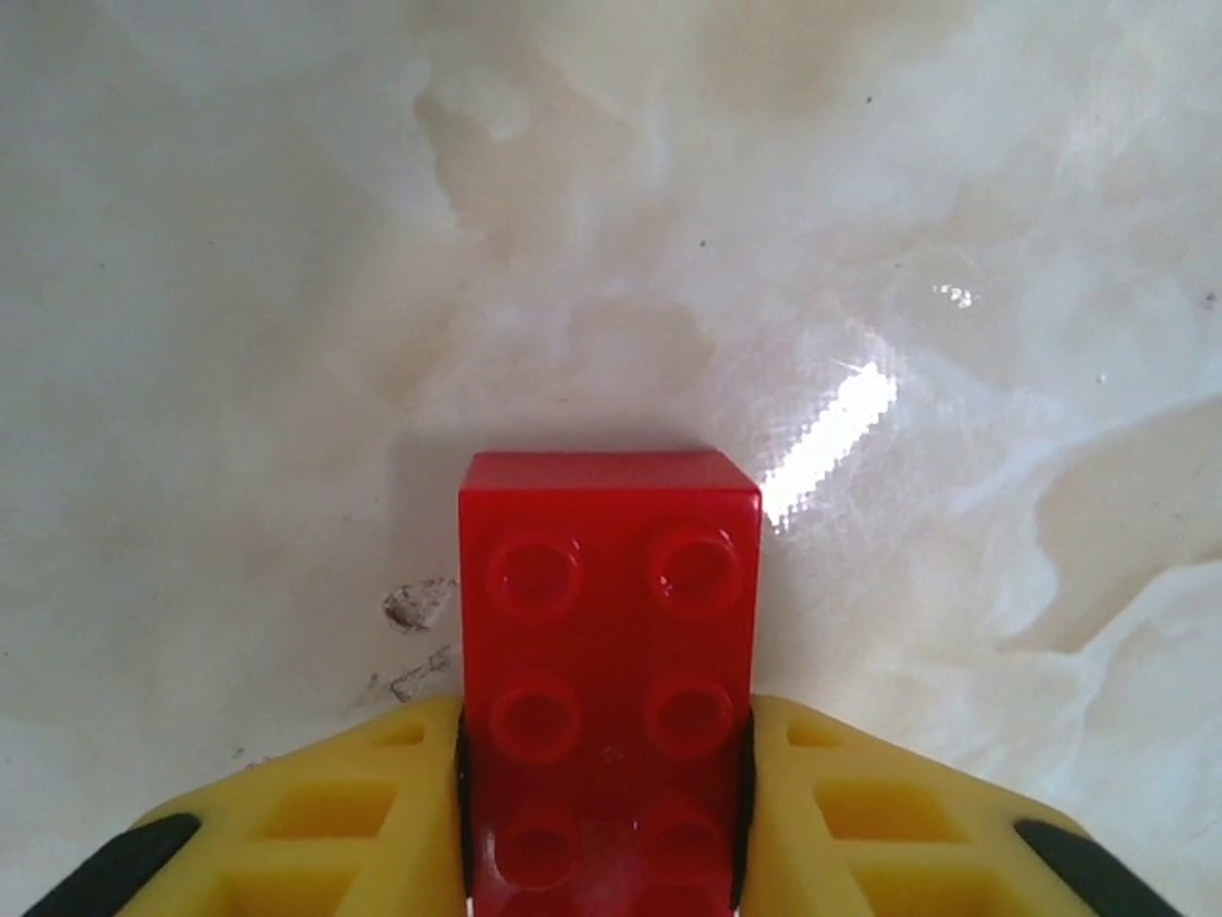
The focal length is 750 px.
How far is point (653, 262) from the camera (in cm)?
9.0
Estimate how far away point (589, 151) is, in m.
0.087
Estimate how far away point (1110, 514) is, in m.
0.102
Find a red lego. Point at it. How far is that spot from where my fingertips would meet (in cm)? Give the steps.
Where the fingertips would meet: at (604, 739), depth ≈ 9.4 cm
Red lego: at (608, 562), depth ≈ 7.7 cm
Forward = object depth - fingertip depth = 7.7 - 9.4 = -1.7 cm
Right of the fingertips ≈ 0.0 cm
Down from the fingertips ≈ -2.4 cm
Straight-line distance = sqrt(forward^2 + right^2 + down^2) = sqrt((-1.7)^2 + 0.0^2 + (-2.4)^2) = 2.9 cm
